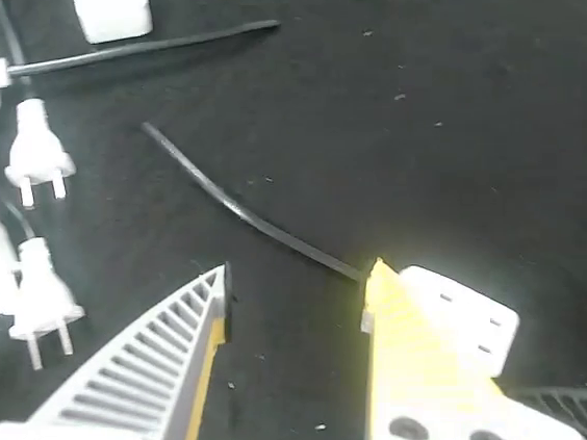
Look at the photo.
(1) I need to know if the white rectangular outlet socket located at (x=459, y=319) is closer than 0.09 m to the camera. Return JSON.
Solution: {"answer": false}
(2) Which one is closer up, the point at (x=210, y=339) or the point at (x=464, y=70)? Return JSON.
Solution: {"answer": "point at (x=210, y=339)"}
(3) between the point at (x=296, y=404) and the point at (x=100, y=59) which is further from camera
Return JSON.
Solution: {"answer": "point at (x=100, y=59)"}
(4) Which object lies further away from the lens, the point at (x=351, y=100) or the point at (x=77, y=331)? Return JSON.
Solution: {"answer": "point at (x=351, y=100)"}
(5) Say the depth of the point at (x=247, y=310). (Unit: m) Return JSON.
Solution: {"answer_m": 0.201}
